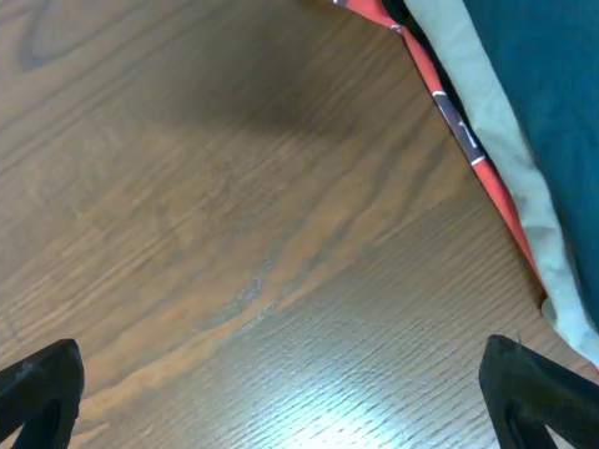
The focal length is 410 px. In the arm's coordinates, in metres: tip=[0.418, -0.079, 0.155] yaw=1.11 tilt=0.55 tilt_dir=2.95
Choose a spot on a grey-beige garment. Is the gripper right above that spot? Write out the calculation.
Grey-beige garment: pixel (569, 316)
Where the gripper would land: (320, 302)
Gap right in the image ~ 0.132 m
Gap up in the image ~ -0.004 m
Image right, in the arm's axes = (cos(yaw), sin(yaw)) = (cos(1.11), sin(1.11)) = (0.445, 0.896)
Image up, in the arm's axes = (-sin(yaw), cos(yaw)) = (-0.896, 0.445)
Move = gap right * image right + gap up * image up = 0.132 * (0.445, 0.896) + (-0.004) * (-0.896, 0.445) = (0.062, 0.116) m
New position = tip + move = (0.418, -0.079) + (0.062, 0.116) = (0.480, 0.037) m
Distance to move = sqrt(0.062**2 + 0.116**2) = 0.132 m
Lined up (within 0.02 m)? 0.132 >= 0.02, so no
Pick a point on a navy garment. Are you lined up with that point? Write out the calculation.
Navy garment: pixel (585, 55)
Where the gripper would land: (320, 302)
Gap right in the image ~ 0.130 m
Gap up in the image ~ 0.123 m
Image right, in the arm's axes = (cos(yaw), sin(yaw)) = (cos(1.11), sin(1.11)) = (0.445, 0.896)
Image up, in the arm's axes = (-sin(yaw), cos(yaw)) = (-0.896, 0.445)
Move = gap right * image right + gap up * image up = 0.130 * (0.445, 0.896) + 0.123 * (-0.896, 0.445) = (-0.052, 0.171) m
New position = tip + move = (0.418, -0.079) + (-0.052, 0.171) = (0.366, 0.092) m
Distance to move = sqrt((-0.052)**2 + 0.171**2) = 0.179 m
Lined up (within 0.02 m)? 0.179 >= 0.02, so no
